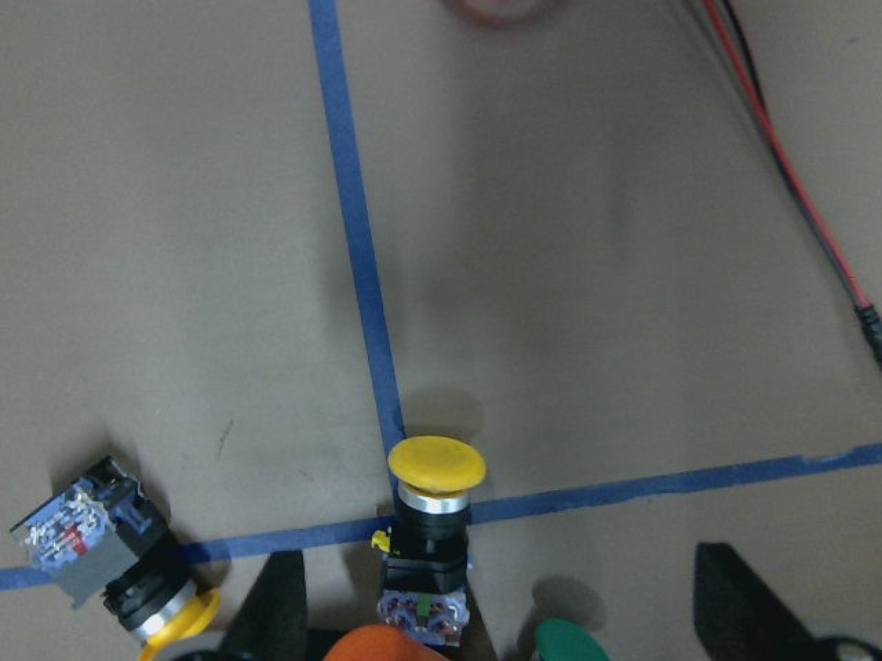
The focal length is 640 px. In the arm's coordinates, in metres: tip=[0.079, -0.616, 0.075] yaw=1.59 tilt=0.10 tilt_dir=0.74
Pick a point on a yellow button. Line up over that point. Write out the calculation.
Yellow button: at (438, 464)
Spot straight below the gripper: (458, 420)
Error right in the picture ~ -0.009 m
Error up in the picture ~ -0.010 m
Picture right, in the arm's axes = (cos(yaw), sin(yaw)) = (cos(1.59), sin(1.59)) = (-0.019, 1.000)
Picture up, in the arm's axes = (-sin(yaw), cos(yaw)) = (-1.000, -0.019)
Move = error right * picture right + error up * picture up = -0.009 * (-0.019, 1.000) + (-0.010) * (-1.000, -0.019) = (0.010, -0.009) m
Target = tip + move = (0.079, -0.616) + (0.010, -0.009) = (0.089, -0.625) m
Distance to move = sqrt(0.010**2 + (-0.009)**2) = 0.013 m
Lined up to begin with (within 0.02 m)? 0.013 < 0.02, so yes
